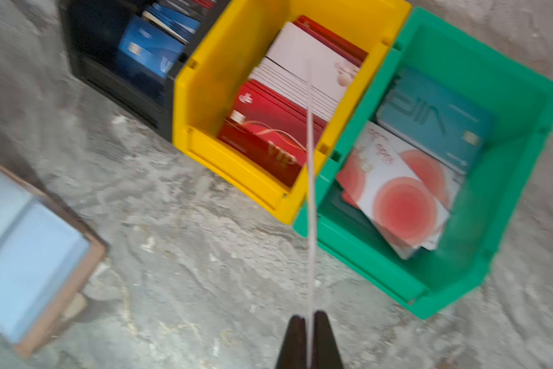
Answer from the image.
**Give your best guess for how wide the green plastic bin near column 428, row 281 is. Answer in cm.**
11.8

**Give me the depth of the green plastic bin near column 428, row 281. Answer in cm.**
23.1

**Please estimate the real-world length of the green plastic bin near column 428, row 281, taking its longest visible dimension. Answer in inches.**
7.1

